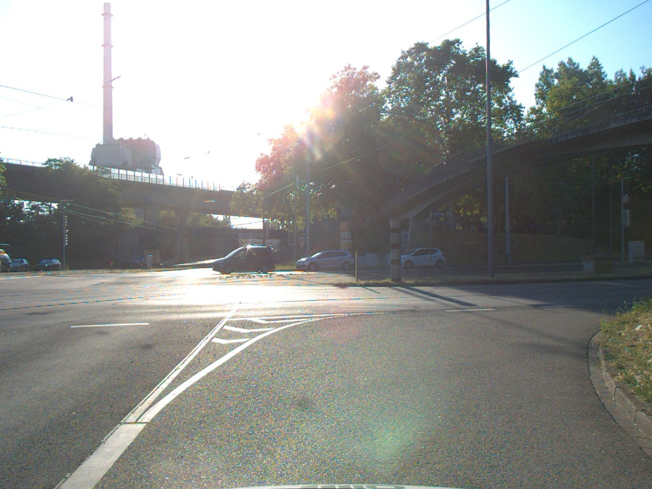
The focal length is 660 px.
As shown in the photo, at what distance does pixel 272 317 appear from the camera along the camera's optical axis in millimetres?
14568

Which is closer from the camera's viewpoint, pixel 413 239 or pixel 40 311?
pixel 40 311

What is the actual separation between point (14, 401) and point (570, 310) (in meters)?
13.8

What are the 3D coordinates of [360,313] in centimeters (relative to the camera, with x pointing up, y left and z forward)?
(-153, -80, 1518)

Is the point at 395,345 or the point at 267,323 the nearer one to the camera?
the point at 395,345

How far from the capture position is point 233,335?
38.1 feet

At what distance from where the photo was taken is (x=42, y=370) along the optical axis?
8.34 meters

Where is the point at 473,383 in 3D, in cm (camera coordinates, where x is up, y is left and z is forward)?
(-155, -172, 771)

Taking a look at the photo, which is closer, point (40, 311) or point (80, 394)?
point (80, 394)

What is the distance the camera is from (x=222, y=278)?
30.6m

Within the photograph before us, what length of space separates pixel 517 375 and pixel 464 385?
43.9 inches

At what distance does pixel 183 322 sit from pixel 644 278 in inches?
898

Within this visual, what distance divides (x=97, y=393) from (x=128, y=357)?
228cm

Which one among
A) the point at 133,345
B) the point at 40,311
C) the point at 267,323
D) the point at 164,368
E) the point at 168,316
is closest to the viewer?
the point at 164,368

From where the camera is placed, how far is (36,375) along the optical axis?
8120 mm

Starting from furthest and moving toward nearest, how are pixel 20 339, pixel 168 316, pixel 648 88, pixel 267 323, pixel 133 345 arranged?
pixel 648 88, pixel 168 316, pixel 267 323, pixel 20 339, pixel 133 345

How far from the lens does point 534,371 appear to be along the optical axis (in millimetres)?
8503

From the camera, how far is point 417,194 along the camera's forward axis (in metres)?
57.5

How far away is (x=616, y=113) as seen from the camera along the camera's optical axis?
27.3 metres

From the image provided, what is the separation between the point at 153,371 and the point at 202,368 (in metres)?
0.64

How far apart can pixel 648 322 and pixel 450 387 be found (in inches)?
235

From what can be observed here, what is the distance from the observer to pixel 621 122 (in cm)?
2677

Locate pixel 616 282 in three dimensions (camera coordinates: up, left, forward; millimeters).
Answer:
(-1465, -11736, 26762)
